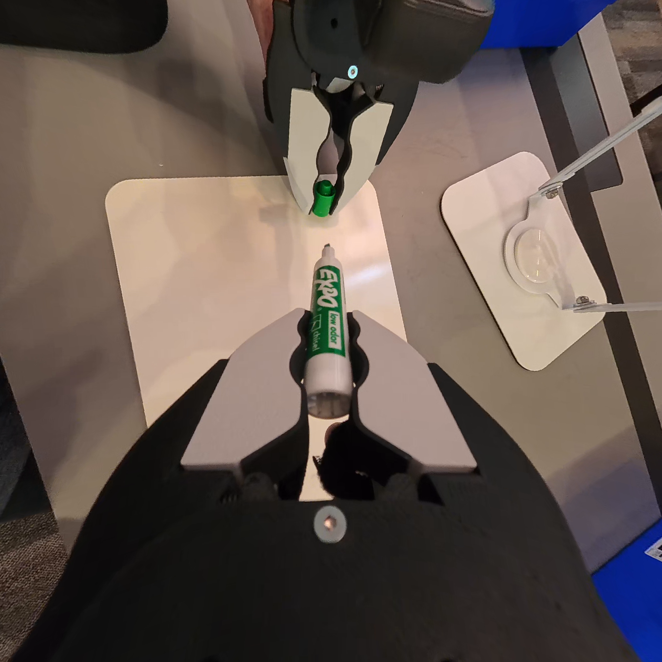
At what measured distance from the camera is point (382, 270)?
0.889ft

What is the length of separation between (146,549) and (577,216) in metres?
0.495

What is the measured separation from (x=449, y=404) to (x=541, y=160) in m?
0.410

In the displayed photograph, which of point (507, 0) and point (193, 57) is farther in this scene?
point (507, 0)

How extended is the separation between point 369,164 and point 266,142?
0.339 feet

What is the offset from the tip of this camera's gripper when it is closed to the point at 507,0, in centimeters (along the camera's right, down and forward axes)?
(17.3, -31.5, 12.7)

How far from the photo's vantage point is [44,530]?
0.773m

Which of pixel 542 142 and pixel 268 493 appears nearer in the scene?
pixel 268 493

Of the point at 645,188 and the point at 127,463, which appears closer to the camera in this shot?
the point at 127,463

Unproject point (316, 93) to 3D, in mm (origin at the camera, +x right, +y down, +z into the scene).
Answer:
(-9, -147, 172)

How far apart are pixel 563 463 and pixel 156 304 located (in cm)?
44.4

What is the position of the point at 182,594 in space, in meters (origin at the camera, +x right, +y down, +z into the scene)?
(-0.022, 0.039, 0.041)

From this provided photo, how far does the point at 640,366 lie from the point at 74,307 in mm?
614

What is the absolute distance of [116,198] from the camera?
0.700ft

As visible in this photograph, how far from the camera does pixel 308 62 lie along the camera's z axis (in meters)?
0.155

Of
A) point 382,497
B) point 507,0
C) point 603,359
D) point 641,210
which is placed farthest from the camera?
point 641,210

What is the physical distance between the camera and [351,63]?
159mm

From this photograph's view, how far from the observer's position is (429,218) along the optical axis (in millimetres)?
292

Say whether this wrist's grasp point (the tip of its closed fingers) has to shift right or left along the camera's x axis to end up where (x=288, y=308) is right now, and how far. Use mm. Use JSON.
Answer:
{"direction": "left", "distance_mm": 37}

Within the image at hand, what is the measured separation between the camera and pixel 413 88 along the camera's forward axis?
6.99 inches

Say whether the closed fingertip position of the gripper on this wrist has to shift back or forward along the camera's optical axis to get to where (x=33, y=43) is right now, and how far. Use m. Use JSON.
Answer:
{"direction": "forward", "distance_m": 0.060}

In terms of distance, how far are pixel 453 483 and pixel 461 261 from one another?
286mm

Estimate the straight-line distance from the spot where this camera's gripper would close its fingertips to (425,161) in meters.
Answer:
0.252

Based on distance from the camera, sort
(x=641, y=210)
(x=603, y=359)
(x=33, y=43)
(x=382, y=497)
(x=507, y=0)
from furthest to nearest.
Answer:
(x=641, y=210) > (x=603, y=359) > (x=507, y=0) > (x=33, y=43) > (x=382, y=497)

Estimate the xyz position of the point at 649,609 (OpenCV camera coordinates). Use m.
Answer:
(0.301, 0.263, 0.262)

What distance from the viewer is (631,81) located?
1.656 meters

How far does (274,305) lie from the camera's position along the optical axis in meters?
0.240
